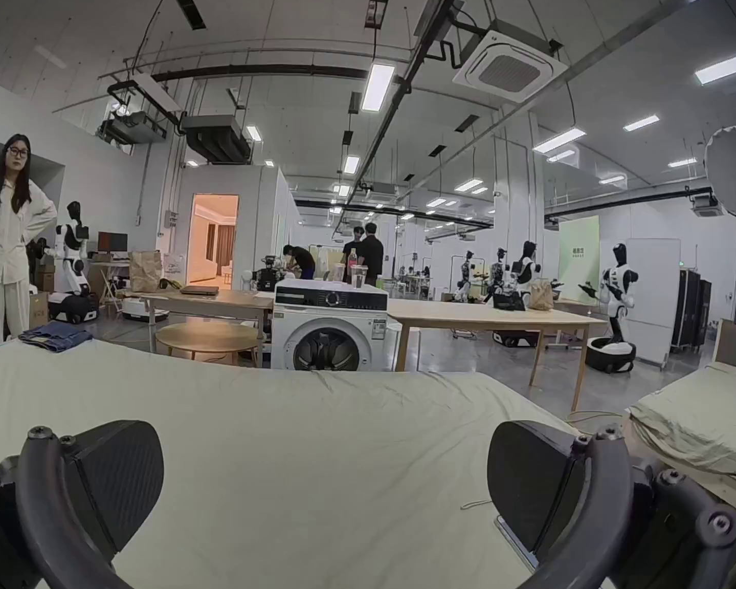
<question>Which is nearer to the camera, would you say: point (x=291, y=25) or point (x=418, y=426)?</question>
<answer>point (x=418, y=426)</answer>
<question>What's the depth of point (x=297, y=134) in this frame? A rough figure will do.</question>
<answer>796 centimeters</answer>
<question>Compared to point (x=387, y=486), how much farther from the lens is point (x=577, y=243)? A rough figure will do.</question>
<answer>373 centimeters</answer>
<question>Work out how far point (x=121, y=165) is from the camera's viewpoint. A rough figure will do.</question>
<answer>402 centimeters</answer>
